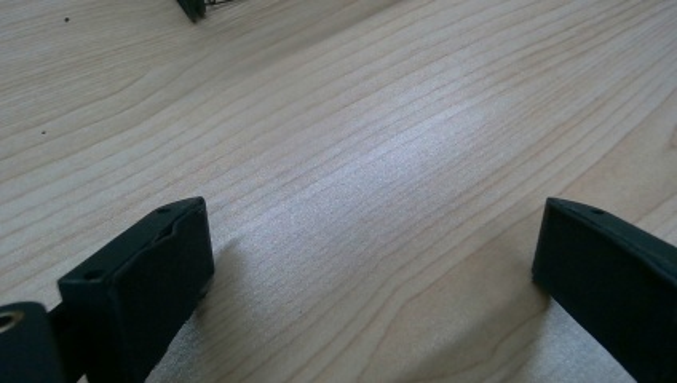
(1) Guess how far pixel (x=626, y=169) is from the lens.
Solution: Roughly 11.4 centimetres.
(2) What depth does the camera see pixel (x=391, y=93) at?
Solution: I'd estimate 12.8 centimetres.
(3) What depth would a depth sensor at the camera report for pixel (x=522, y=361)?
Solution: I'd say 8.8 centimetres.
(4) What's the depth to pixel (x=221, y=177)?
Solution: Roughly 11.2 centimetres from the viewpoint.
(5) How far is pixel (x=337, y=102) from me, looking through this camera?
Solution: I'd say 12.6 centimetres.
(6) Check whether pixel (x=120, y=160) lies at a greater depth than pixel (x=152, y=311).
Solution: yes
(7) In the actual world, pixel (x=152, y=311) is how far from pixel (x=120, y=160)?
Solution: It comes to 7.1 centimetres.
